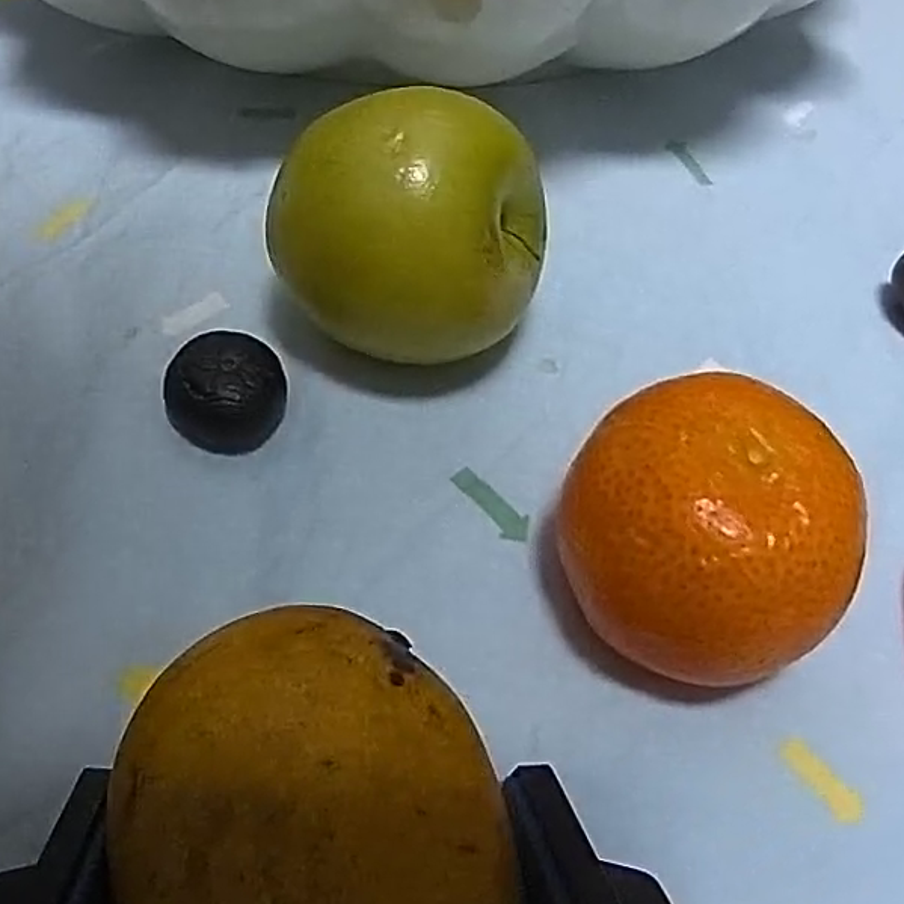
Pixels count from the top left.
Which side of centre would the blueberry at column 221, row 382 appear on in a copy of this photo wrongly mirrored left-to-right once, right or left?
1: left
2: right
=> 2
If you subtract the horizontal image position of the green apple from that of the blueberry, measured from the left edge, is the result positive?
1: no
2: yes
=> 1
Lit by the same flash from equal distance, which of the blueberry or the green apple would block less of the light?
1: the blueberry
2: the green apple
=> 1
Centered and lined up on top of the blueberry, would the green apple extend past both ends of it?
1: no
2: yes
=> 2
